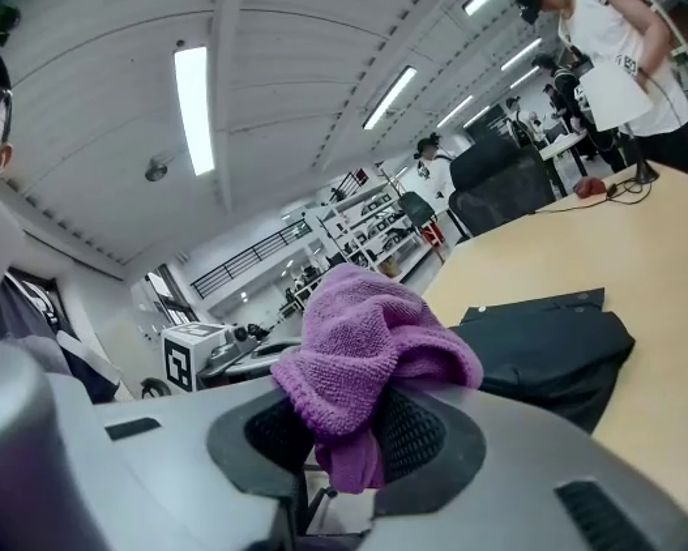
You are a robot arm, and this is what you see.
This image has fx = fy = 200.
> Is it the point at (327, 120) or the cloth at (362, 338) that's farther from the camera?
the point at (327, 120)
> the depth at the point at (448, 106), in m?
3.701 m
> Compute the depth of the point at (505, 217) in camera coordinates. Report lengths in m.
0.759 m
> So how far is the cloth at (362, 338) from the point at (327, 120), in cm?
339.7 cm
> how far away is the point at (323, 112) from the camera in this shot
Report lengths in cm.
230.6 cm
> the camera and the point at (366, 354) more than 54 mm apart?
yes
